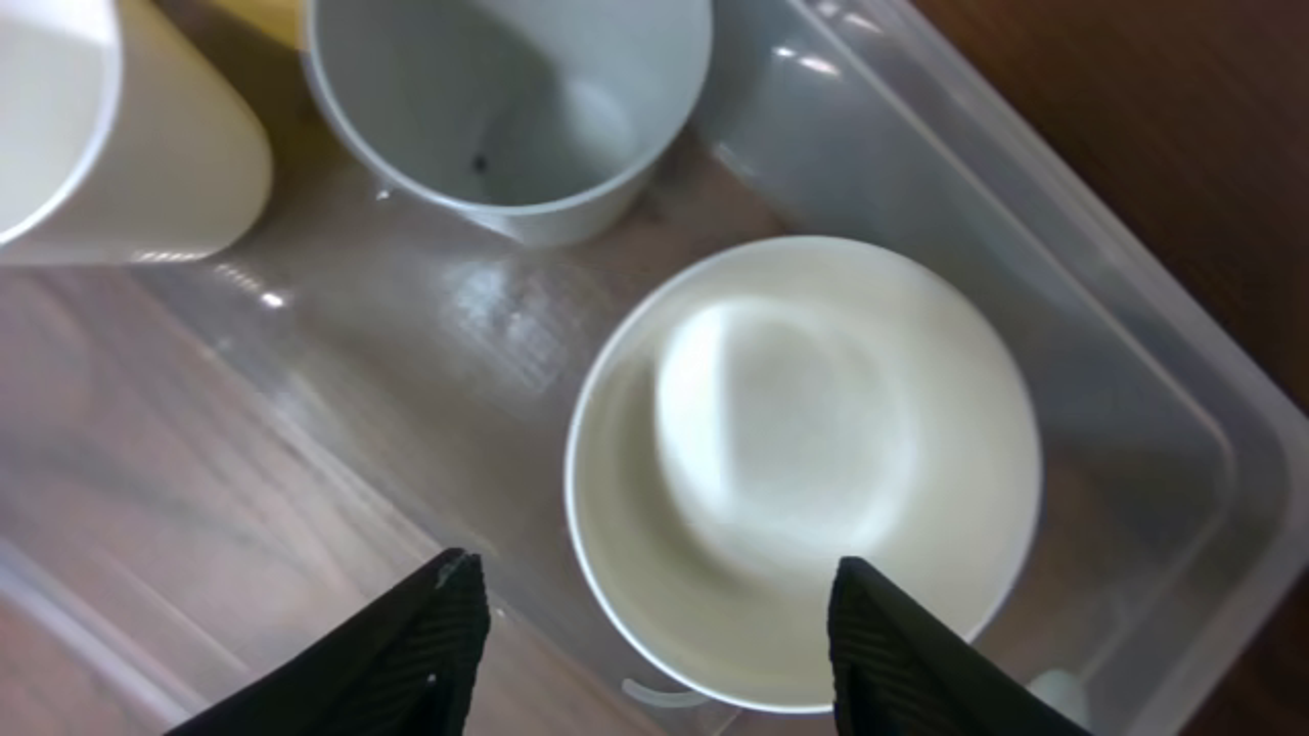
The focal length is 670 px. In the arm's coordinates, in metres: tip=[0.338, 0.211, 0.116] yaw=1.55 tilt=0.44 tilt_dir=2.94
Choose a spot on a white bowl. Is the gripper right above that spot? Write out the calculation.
White bowl: pixel (806, 428)
Going straight down, the gripper lands at: (621, 481)
Gap right in the image ≈ 0.058 m
Gap up in the image ≈ 0.016 m
Image right, in the arm's axes = (cos(yaw), sin(yaw)) = (cos(1.55), sin(1.55)) = (0.021, 1.000)
Image up, in the arm's axes = (-sin(yaw), cos(yaw)) = (-1.000, 0.021)
Move = gap right · image right + gap up · image up = 0.058 · (0.021, 1.000) + 0.016 · (-1.000, 0.021) = (-0.015, 0.058) m
Goal = tip + move = (0.338, 0.211) + (-0.015, 0.058) = (0.323, 0.269) m
Distance to move = √((-0.015)² + 0.058²) = 0.060 m
Lined up (within 0.02 m)? 0.060 ≥ 0.02, so no
